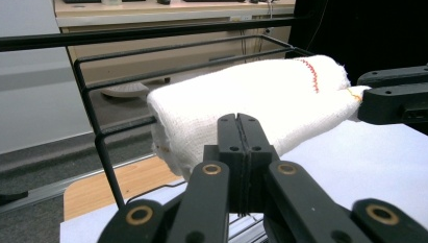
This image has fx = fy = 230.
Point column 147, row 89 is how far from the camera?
around 70.3 inches
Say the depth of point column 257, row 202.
around 3.2 inches
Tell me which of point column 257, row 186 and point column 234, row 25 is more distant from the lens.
point column 234, row 25
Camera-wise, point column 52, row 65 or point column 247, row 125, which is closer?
point column 247, row 125
